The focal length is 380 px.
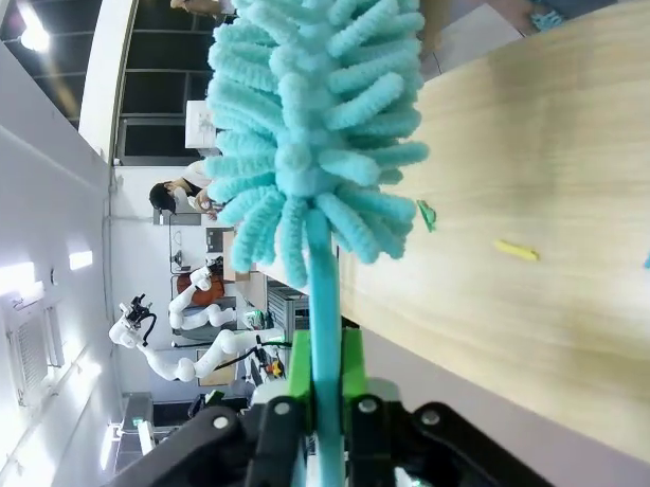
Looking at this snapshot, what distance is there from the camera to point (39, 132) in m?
2.55

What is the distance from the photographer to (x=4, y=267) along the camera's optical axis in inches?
78.49

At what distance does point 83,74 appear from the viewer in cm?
468.2

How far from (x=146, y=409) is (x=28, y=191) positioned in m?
4.18

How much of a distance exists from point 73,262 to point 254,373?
8.343ft

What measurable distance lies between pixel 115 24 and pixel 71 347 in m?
4.75

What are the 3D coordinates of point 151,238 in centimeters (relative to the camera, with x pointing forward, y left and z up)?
(573.5, 278.5, 8.9)

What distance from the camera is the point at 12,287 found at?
203.2 centimetres

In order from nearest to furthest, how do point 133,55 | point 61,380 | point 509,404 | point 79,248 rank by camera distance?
1. point 509,404
2. point 61,380
3. point 79,248
4. point 133,55

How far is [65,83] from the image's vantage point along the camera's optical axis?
4592 millimetres

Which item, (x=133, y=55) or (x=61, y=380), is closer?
(x=61, y=380)

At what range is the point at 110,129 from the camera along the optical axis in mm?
5078

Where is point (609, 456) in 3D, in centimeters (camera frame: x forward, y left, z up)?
(36.6, -39.9, -29.4)

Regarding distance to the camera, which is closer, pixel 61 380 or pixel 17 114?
pixel 17 114

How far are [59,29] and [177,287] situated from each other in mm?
4741

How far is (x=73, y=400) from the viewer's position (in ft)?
9.97

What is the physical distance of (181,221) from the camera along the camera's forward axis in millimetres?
5870

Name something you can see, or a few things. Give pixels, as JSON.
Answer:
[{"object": "fluffy duster", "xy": [313, 130]}]
